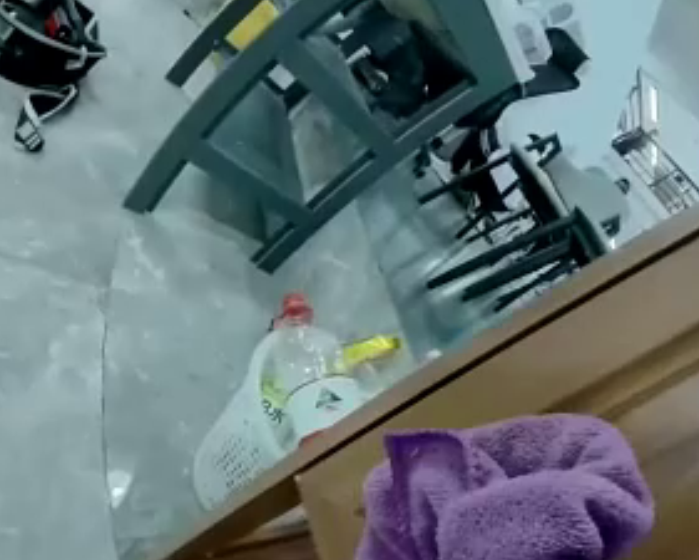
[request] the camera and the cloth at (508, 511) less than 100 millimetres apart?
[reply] Yep
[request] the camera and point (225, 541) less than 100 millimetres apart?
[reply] Nope
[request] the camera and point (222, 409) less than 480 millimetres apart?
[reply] Nope
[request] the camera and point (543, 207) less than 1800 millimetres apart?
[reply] Yep
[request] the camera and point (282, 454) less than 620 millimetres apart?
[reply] Yep
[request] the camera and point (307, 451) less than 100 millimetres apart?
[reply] Nope
